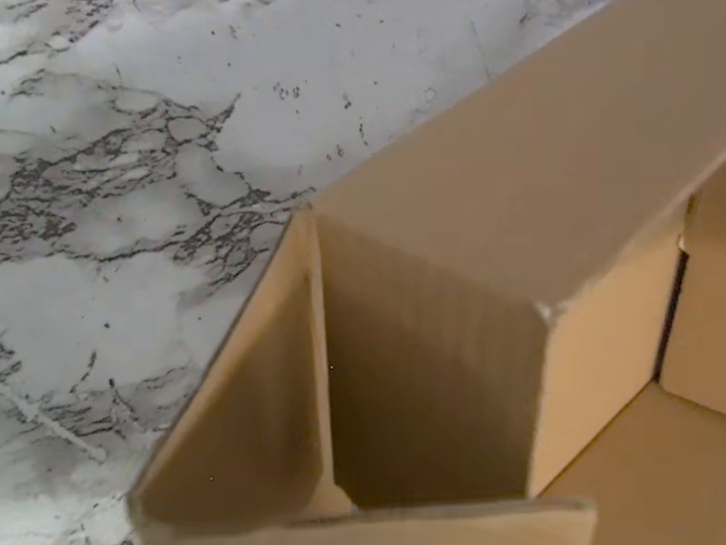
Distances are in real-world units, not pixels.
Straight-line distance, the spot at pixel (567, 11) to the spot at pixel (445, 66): 7.3 centimetres.
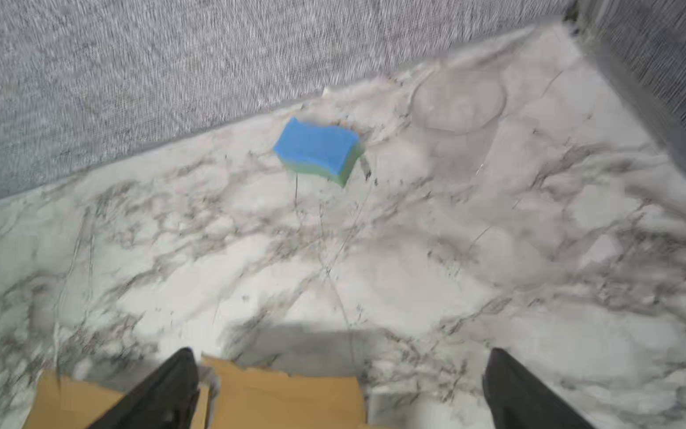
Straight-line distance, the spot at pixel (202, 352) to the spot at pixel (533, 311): 33.2 centimetres.
